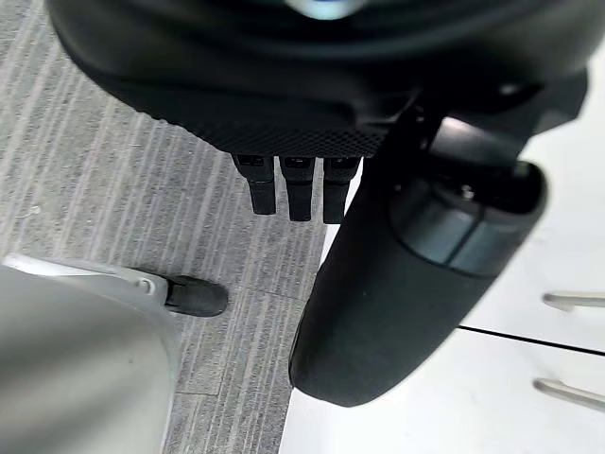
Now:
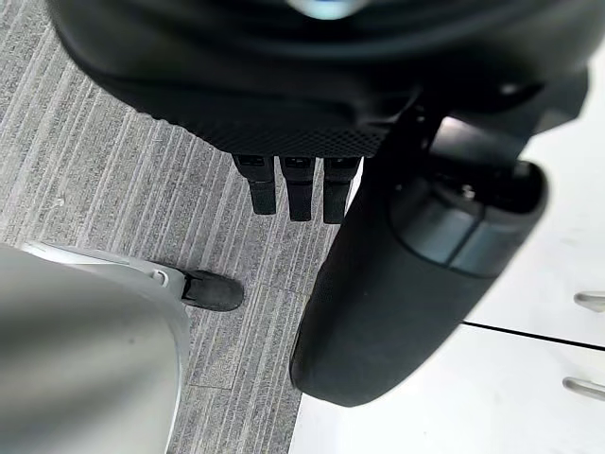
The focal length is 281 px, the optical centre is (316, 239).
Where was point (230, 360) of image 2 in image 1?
[215, 366]
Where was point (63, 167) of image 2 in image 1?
[38, 174]
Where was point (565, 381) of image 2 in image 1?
[535, 382]
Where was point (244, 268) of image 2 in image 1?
[228, 272]
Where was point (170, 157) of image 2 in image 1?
[149, 162]
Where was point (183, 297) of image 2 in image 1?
[166, 303]
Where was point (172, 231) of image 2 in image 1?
[153, 236]
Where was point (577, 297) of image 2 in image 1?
[544, 297]
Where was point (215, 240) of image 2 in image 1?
[197, 245]
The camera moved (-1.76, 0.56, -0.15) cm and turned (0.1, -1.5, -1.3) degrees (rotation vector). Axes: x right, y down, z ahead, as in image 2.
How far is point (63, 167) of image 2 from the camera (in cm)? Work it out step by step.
Match in image 1: (38, 174)
Lens distortion: small
Corrected for the turn = (38, 174) rotated by (-0.1, 1.5, 1.3) degrees = (54, 170)
Disparity in x = 54 - 63 = -9 px, too small to triangulate
Estimated depth ≈ 50.0 cm
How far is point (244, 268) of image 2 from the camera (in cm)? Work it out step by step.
Match in image 1: (228, 272)
Lens distortion: small
Corrected for the turn = (228, 272) rotated by (-0.1, 1.5, 1.3) degrees = (235, 270)
Disparity in x = 235 - 244 = -9 px, too small to triangulate
Estimated depth ≈ 58.4 cm
